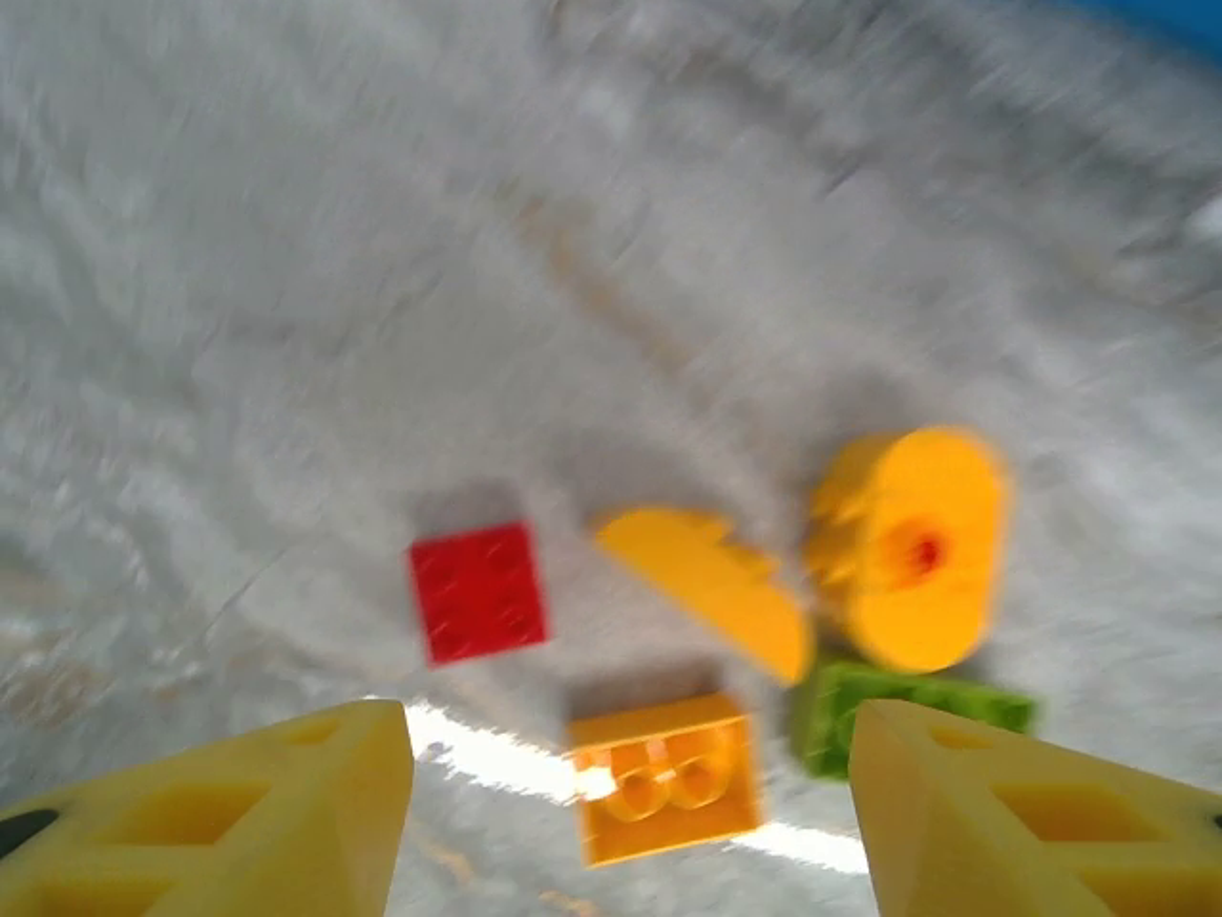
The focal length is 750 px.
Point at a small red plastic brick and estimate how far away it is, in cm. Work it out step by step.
Pixel: (478, 587)
Endpoints: (466, 534), (491, 654)
Size in the image = sqrt((491 - 466)^2 + (654 - 534)^2) = 123 px
True size: about 3.1 cm
Distance from the camera = focal length * true size / size in the image = 750 * 3.1 / 123 = 18.9 cm
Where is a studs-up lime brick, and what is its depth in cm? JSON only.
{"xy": [837, 686], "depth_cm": 20.0}
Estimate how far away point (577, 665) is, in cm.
21.1
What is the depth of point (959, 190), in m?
0.226
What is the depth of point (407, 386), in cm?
20.5
